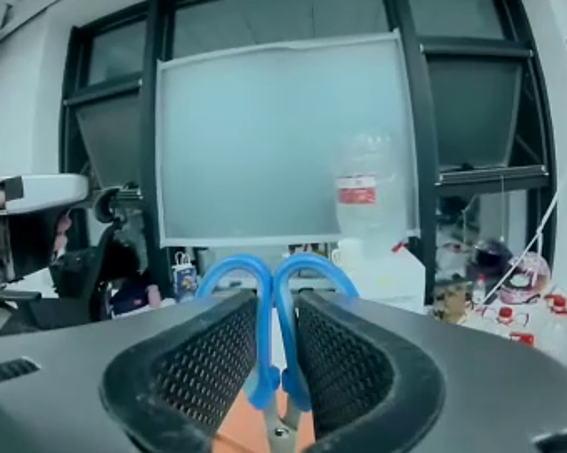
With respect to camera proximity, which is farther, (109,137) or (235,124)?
(109,137)

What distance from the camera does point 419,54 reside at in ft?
3.634

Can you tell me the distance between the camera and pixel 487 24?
1.130m

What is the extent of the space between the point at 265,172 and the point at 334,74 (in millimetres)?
730

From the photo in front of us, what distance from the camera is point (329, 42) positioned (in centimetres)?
125.0

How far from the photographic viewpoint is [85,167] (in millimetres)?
1785

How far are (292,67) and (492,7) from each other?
64.86 inches

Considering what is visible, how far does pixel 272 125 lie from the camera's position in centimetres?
140.9

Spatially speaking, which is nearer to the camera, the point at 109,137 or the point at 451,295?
the point at 451,295

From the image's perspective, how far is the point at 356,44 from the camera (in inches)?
48.59

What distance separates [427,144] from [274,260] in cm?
118.6

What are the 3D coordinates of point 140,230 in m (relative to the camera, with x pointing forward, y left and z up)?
(1.817, 1.088, -0.067)

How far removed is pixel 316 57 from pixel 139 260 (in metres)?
2.003

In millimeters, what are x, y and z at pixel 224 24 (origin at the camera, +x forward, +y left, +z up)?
(1363, 425, 1384)

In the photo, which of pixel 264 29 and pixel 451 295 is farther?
pixel 264 29

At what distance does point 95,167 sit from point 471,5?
3213mm

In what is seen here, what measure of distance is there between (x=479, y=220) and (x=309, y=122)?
154.7cm

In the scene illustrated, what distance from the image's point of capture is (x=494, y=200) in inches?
65.29

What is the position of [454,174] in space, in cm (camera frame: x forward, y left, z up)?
(125.9, -97.7, 25.9)

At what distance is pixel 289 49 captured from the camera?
1288 mm

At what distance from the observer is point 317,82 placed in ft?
4.330
